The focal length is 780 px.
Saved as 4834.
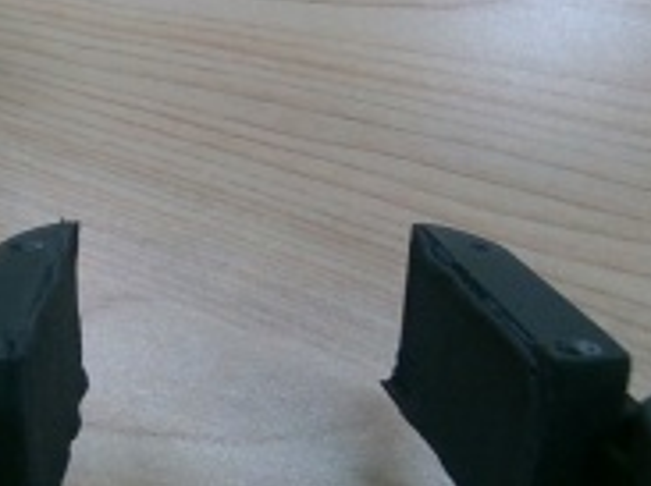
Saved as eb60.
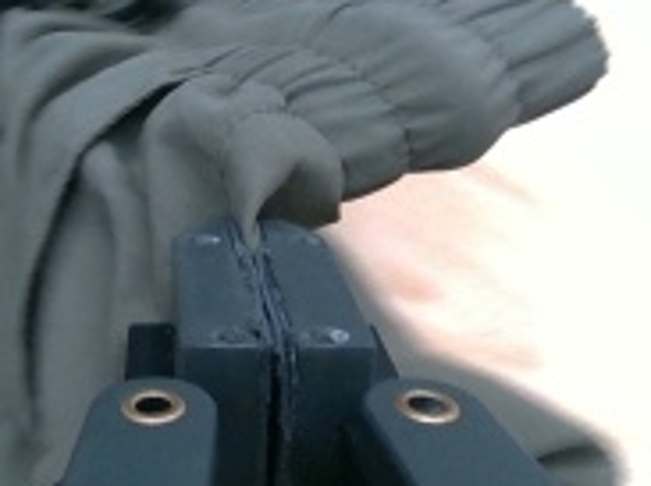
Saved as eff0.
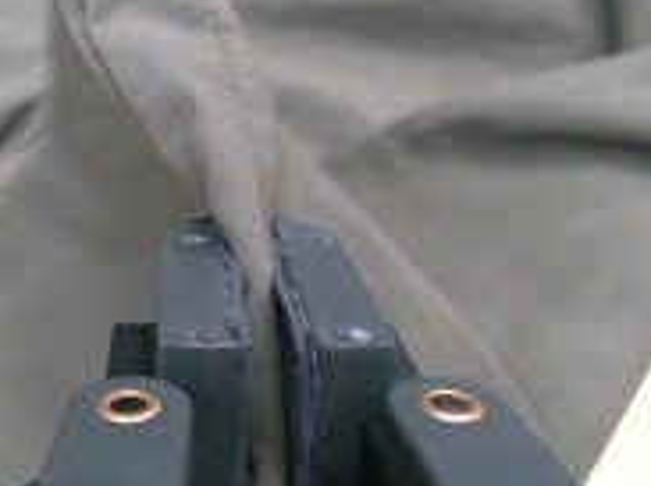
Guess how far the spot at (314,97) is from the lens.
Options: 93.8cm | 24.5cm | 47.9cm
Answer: 24.5cm
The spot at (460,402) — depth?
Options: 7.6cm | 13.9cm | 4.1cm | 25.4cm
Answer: 7.6cm
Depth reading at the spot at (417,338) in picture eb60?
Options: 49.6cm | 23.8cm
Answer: 23.8cm
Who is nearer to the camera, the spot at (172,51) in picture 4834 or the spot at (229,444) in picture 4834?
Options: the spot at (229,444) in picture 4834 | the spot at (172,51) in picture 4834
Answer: the spot at (229,444) in picture 4834
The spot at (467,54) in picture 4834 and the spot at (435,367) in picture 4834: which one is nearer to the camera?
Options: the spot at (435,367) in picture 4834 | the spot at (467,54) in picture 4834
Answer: the spot at (435,367) in picture 4834
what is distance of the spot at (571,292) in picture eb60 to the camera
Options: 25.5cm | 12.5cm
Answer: 25.5cm
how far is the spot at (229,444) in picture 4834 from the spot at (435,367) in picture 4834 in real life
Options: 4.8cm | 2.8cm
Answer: 4.8cm
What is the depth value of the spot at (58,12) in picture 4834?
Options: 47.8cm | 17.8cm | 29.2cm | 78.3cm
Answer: 17.8cm
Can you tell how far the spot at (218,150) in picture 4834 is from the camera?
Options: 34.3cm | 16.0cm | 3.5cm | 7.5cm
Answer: 16.0cm
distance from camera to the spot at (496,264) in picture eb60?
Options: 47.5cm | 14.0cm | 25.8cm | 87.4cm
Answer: 25.8cm
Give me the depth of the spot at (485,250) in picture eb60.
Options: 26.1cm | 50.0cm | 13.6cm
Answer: 26.1cm
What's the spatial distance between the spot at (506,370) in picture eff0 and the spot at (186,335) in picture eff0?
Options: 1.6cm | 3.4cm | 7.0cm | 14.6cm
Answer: 14.6cm
